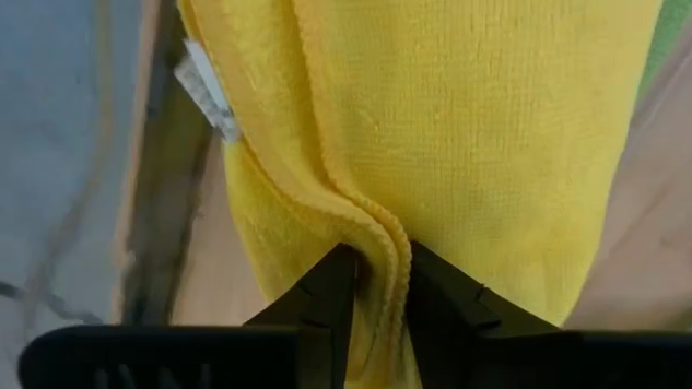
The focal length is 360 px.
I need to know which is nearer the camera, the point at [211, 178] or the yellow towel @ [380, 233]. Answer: The yellow towel @ [380, 233].
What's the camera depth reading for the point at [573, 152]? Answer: 9.8 centimetres.
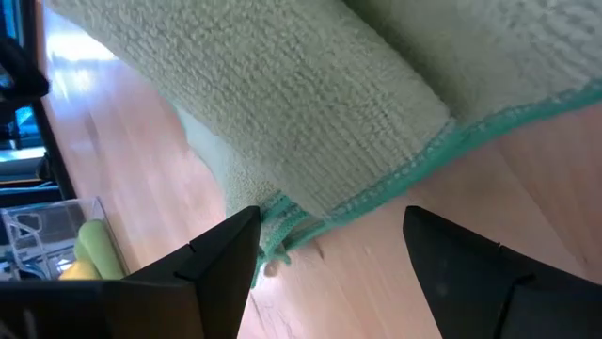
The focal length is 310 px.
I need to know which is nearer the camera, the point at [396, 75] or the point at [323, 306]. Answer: The point at [396, 75].
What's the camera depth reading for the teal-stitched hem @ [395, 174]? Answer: 9.5 centimetres.
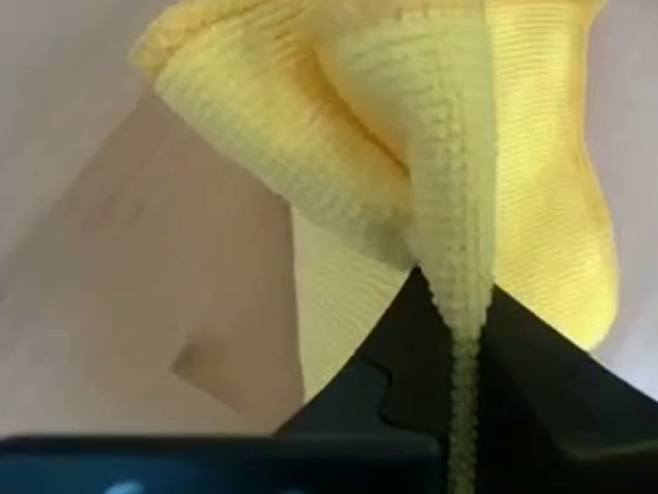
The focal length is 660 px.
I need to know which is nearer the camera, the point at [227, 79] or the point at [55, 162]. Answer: The point at [227, 79].
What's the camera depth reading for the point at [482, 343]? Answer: 8.1 centimetres.
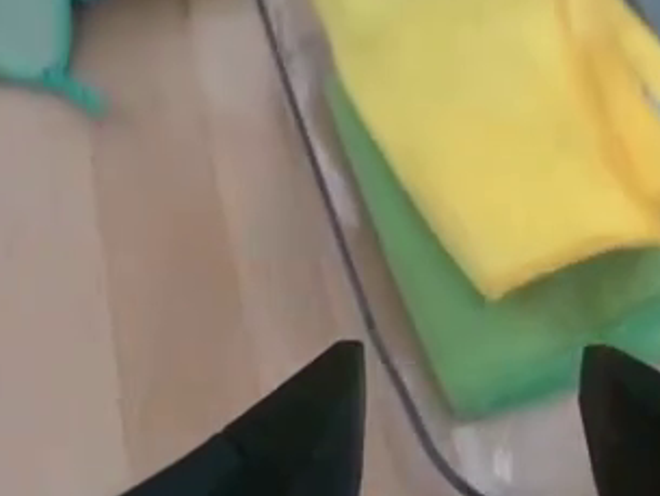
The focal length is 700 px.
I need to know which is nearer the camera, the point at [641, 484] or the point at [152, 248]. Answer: The point at [641, 484].
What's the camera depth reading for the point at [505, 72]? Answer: 25.3 centimetres.
